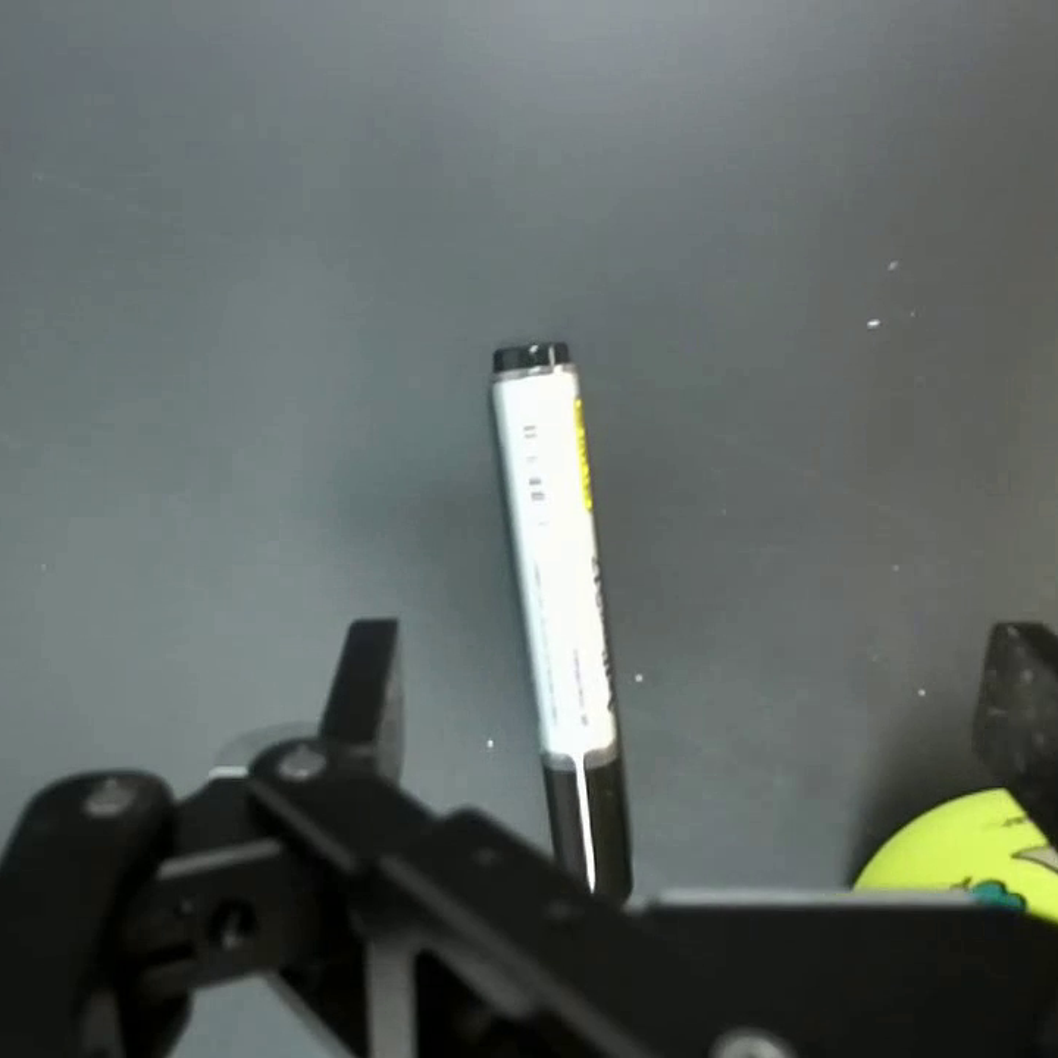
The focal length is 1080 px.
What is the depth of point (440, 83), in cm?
23.8
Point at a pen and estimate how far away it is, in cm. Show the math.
Position in the image: (532, 372)
Endpoints: (524, 628), (604, 617)
Span in pixels = √((604 − 524)² + (628 − 617)²) = 81 px
True span ≈ 1.8 cm
Depth = focal length × true span / span in pixels = 1080 × 1.8 / 81 = 24.0 cm
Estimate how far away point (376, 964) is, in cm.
9.7
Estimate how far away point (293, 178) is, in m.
0.241
